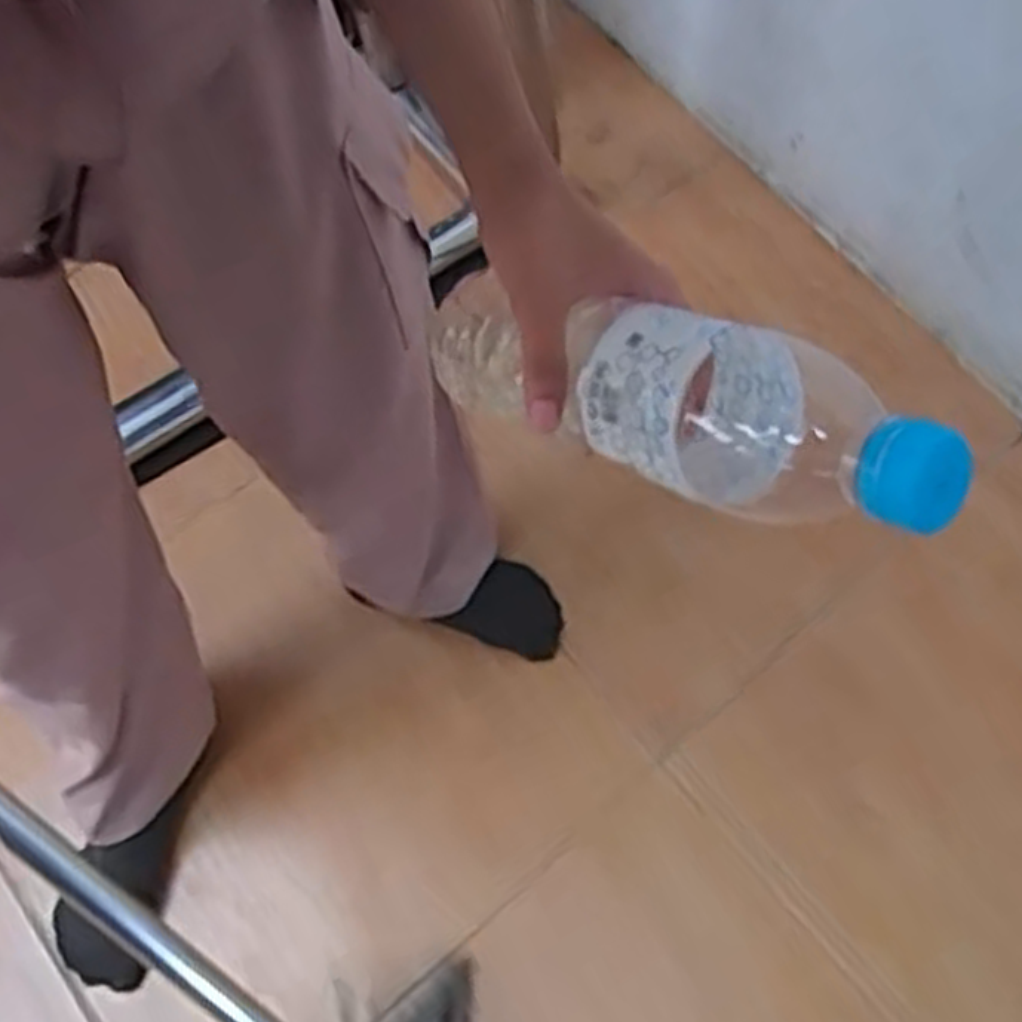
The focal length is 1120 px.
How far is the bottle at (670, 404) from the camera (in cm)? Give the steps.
Edge pixels: (435, 350), (973, 473)
Real size ≈ 19.4 cm
Apparent size = √((973 - 435)² + (473 - 350)²) = 552 px
Depth = focal length × real size / apparent size = 1120 × 19.4 / 552 = 39.4 cm
